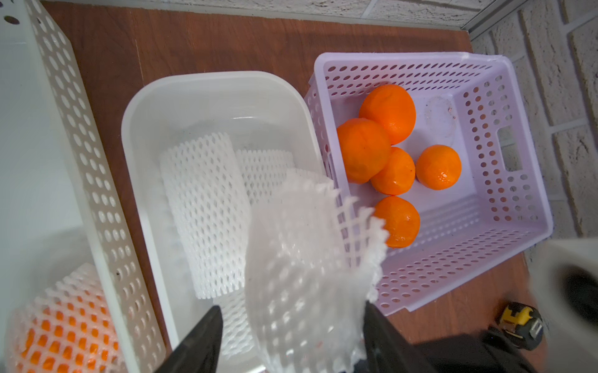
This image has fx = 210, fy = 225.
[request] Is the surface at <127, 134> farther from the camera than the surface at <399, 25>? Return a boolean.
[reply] false
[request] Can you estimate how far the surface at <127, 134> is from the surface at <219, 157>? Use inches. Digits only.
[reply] 2.9
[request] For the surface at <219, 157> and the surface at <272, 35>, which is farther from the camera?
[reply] surface at <272, 35>
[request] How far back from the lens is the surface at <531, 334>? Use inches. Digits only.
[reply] 13.8
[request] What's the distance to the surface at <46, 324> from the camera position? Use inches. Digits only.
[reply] 5.9
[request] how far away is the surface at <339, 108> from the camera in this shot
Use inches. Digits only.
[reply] 12.0
